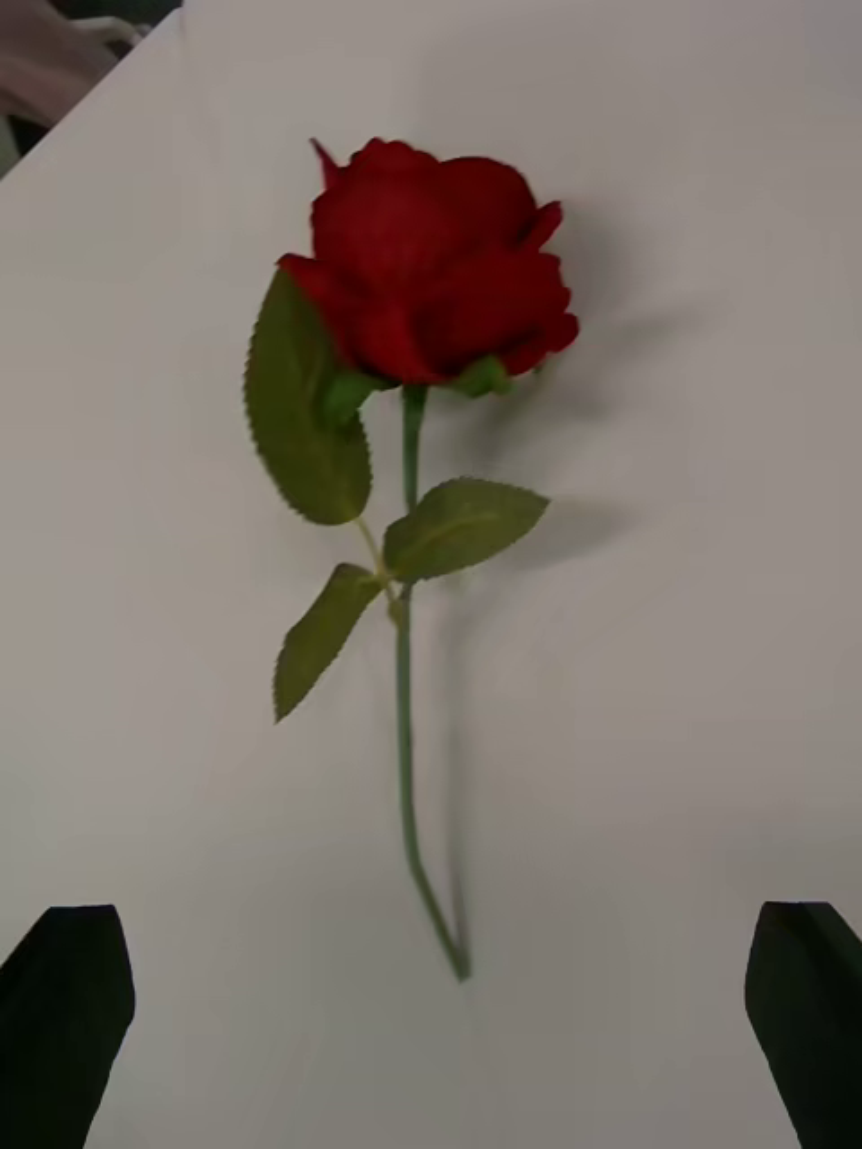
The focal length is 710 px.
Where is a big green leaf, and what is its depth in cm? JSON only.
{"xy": [288, 365], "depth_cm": 19.7}
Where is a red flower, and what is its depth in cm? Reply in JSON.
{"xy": [403, 261], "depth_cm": 18.4}
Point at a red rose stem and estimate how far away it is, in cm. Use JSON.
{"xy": [413, 401], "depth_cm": 22.3}
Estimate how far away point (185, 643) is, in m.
0.347
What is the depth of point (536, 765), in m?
0.264
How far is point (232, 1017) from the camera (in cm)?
38.5
